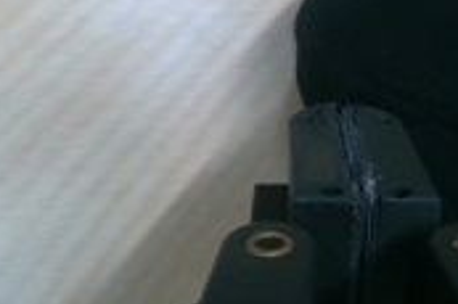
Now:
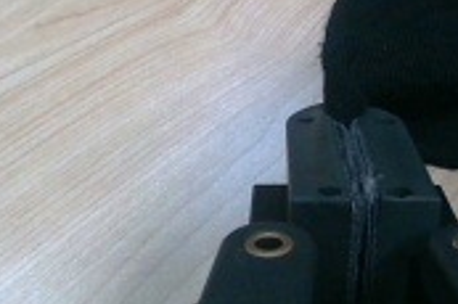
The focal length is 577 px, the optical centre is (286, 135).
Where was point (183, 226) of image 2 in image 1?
out of view
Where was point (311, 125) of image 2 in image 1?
on the gripper
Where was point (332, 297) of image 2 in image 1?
on the gripper
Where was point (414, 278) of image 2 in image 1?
on the gripper
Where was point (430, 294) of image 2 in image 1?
on the gripper
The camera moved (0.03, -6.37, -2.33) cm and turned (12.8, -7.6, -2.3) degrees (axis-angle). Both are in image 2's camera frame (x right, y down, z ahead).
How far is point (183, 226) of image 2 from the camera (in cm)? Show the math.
In image 1: out of view, so can't triangulate
Depth ≈ 18.4 cm
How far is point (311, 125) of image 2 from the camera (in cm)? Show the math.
In image 1: it moves with the camera, so can't triangulate
Depth ≈ 10.1 cm
